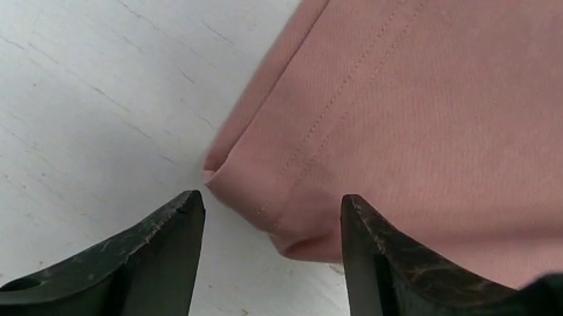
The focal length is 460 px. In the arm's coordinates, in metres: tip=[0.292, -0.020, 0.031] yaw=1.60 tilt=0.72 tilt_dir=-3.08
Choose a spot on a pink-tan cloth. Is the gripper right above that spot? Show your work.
Pink-tan cloth: pixel (467, 74)
Going straight down, the gripper lands at: (273, 188)
Gap right in the image ~ 0.067 m
Gap up in the image ~ 0.042 m
Image right, in the arm's axes = (cos(yaw), sin(yaw)) = (cos(1.60), sin(1.60)) = (-0.029, 1.000)
Image up, in the arm's axes = (-sin(yaw), cos(yaw)) = (-1.000, -0.029)
Move = gap right * image right + gap up * image up = 0.067 * (-0.029, 1.000) + 0.042 * (-1.000, -0.029) = (-0.044, 0.066) m
Target = tip + move = (0.292, -0.020) + (-0.044, 0.066) = (0.248, 0.046) m
Length of the move = sqrt((-0.044)**2 + 0.066**2) = 0.079 m
Lined up (within 0.02 m)? 0.079 >= 0.02, so no
